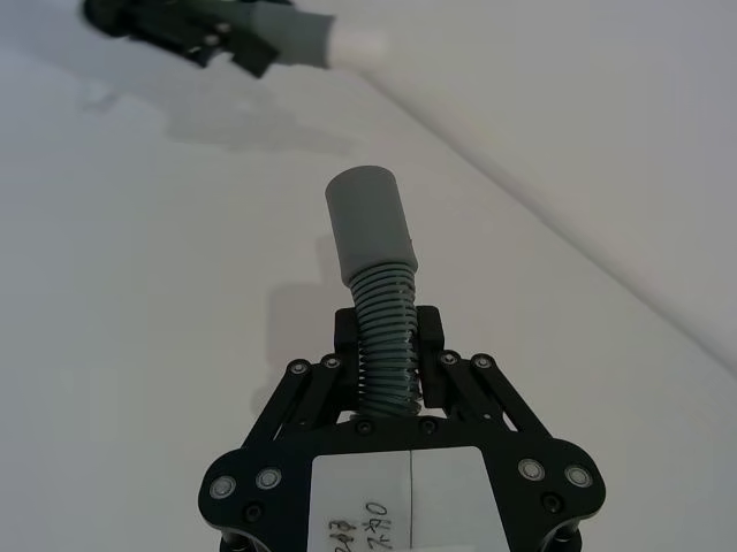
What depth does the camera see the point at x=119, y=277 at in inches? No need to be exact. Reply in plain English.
The camera is separated from the point at x=119, y=277 by 11 inches.
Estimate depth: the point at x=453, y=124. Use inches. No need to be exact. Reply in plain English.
From the viewpoint of this photo, the point at x=453, y=124 is 15 inches away.
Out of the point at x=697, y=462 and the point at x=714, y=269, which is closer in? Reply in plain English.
Measured from the camera, the closer of the point at x=697, y=462 and the point at x=714, y=269 is the point at x=697, y=462.
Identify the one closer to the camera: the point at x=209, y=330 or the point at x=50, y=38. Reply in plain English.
Between the point at x=209, y=330 and the point at x=50, y=38, the lens is nearest to the point at x=209, y=330.
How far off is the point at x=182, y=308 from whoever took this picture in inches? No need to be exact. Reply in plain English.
The point at x=182, y=308 has a depth from the camera of 11 inches.
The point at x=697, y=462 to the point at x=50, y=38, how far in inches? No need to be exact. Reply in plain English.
The Euclidean distance from the point at x=697, y=462 to the point at x=50, y=38 measures 22 inches.
